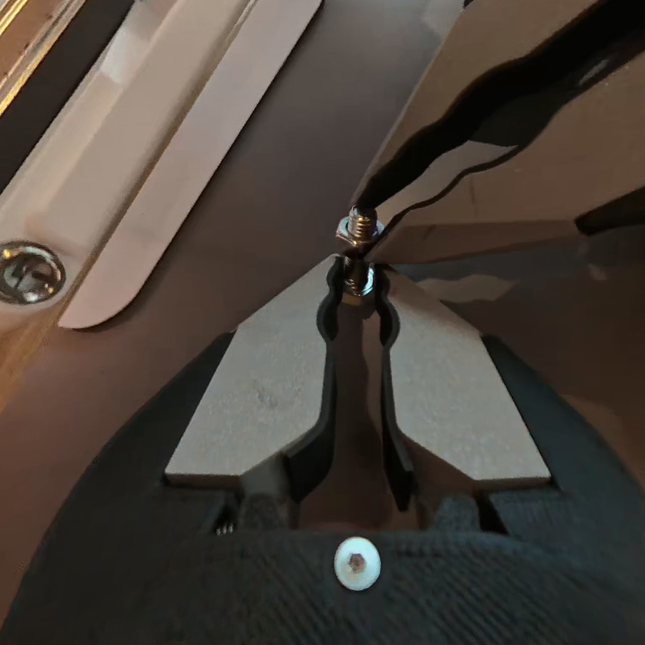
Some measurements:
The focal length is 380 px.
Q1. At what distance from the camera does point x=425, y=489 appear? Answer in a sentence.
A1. It's 0.073 meters away.

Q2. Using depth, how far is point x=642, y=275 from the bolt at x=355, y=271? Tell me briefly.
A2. 0.109 meters or so.

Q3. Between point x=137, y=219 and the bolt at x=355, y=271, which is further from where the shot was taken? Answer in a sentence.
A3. That's point x=137, y=219.

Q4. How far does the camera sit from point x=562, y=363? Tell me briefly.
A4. Approximately 0.133 meters.

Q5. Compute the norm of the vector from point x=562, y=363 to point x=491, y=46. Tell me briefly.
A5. Close to 0.106 meters.

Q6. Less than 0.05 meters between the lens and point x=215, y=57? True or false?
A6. False.

